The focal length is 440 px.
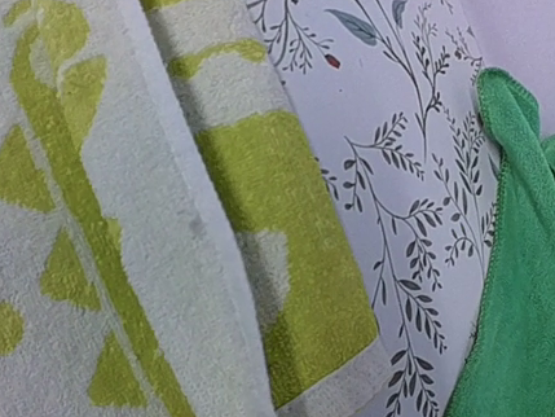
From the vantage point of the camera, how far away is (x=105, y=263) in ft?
0.396

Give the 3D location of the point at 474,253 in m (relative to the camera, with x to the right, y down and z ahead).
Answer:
(0.109, 0.024, 0.227)

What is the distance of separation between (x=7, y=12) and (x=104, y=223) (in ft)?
0.252

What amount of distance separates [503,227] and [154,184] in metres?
0.210

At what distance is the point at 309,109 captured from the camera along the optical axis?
176 millimetres

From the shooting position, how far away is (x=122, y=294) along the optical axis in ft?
0.400

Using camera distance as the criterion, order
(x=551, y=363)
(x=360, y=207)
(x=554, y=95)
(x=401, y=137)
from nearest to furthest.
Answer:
(x=360, y=207)
(x=401, y=137)
(x=551, y=363)
(x=554, y=95)

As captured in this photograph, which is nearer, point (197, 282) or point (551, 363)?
point (197, 282)

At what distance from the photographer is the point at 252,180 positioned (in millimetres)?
136

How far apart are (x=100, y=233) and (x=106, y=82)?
46mm

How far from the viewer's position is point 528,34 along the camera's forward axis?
0.884ft

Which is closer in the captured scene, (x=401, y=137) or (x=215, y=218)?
(x=215, y=218)

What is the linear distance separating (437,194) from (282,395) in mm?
134

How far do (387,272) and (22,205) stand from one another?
0.473 feet

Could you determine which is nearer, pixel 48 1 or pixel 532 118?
pixel 48 1

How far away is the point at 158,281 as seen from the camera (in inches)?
4.91

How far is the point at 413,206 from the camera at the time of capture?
0.202 meters

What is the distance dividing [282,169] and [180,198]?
0.034 meters

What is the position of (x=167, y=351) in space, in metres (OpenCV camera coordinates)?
(-0.033, 0.043, 0.125)

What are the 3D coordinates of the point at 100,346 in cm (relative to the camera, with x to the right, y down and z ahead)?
(-5.1, 4.0, 11.6)

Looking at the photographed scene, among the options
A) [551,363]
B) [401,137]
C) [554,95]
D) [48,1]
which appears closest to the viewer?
[48,1]

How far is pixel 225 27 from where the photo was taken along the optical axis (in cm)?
14.3

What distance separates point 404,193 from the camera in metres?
0.200
